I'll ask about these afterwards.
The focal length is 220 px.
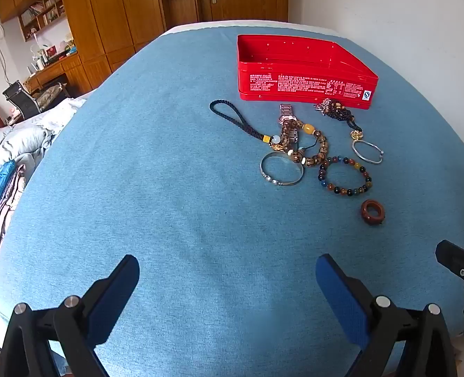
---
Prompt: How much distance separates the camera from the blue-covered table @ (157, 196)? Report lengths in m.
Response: 0.212

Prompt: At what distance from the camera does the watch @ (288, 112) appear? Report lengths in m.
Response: 0.293

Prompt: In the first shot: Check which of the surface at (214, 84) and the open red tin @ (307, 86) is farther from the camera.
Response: surface at (214, 84)

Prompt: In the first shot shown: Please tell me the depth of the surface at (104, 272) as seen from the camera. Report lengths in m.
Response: 0.163

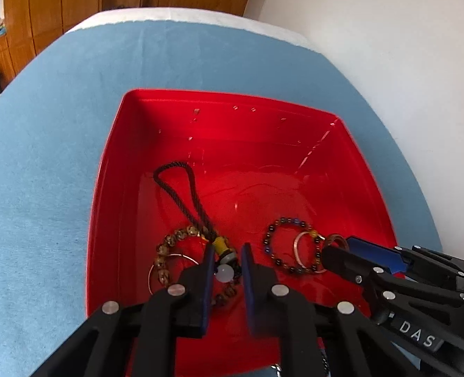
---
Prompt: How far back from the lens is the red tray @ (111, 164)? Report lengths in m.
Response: 0.143

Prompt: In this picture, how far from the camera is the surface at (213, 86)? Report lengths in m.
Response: 0.310

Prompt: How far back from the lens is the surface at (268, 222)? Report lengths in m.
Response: 0.206

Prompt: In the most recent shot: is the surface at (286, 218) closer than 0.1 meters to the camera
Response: No.

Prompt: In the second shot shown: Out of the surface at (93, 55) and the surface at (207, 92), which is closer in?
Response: surface at (207, 92)

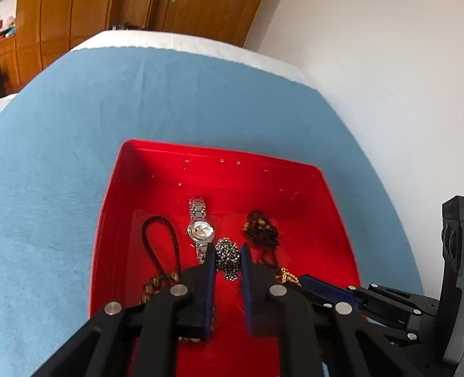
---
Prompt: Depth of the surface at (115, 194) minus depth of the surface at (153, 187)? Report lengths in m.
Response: -0.070

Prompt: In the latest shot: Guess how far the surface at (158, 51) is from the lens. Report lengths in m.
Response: 0.546

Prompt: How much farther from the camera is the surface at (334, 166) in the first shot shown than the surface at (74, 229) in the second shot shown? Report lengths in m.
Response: 0.078

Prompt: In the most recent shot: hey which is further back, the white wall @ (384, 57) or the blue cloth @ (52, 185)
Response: white wall

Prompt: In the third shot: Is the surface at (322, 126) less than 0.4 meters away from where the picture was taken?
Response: No.

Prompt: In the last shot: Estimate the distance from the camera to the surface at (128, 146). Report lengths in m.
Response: 0.203

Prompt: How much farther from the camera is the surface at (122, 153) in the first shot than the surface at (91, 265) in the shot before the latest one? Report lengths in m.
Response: 0.164

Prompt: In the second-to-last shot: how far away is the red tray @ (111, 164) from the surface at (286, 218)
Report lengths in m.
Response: 0.165

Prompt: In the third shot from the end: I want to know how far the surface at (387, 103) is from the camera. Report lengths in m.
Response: 0.337

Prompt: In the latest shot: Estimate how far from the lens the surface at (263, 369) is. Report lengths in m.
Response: 0.149

